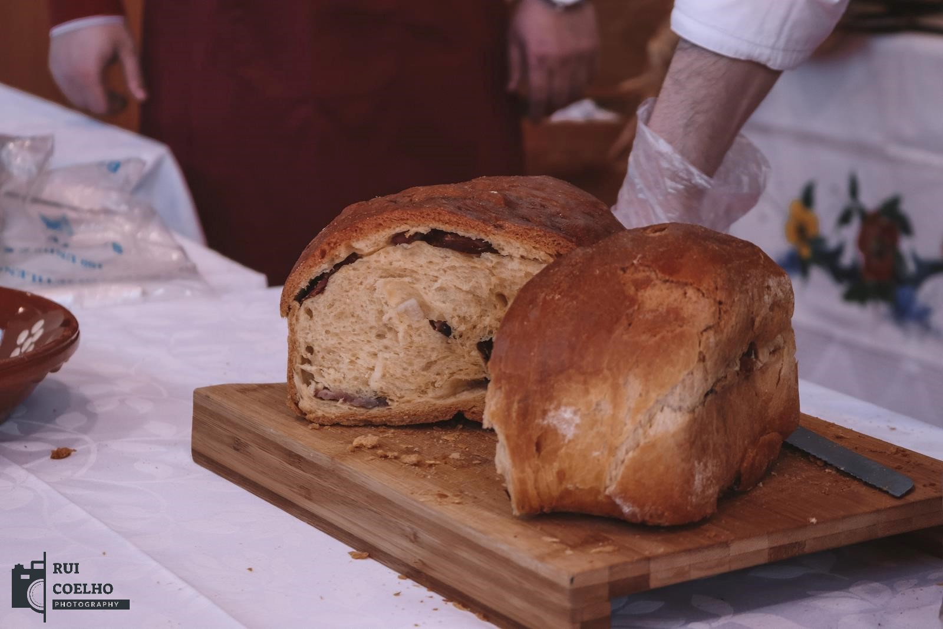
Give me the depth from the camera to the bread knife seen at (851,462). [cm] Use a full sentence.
The bread knife seen at (851,462) has a depth from the camera of 108.8 cm.
